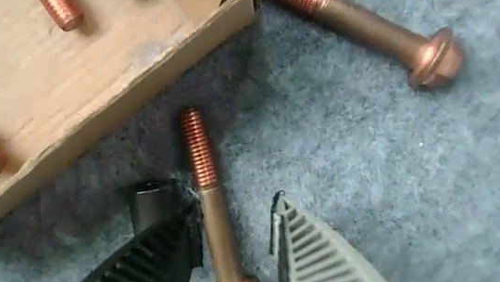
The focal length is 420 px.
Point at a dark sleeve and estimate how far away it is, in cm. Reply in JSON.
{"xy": [152, 201], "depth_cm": 14.3}
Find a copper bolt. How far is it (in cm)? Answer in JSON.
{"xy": [206, 177], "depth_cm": 14.7}
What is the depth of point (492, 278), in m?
0.151
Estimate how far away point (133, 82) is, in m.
0.103
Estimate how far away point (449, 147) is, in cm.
14.5
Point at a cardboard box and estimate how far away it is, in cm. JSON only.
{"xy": [68, 67], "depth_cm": 15.1}
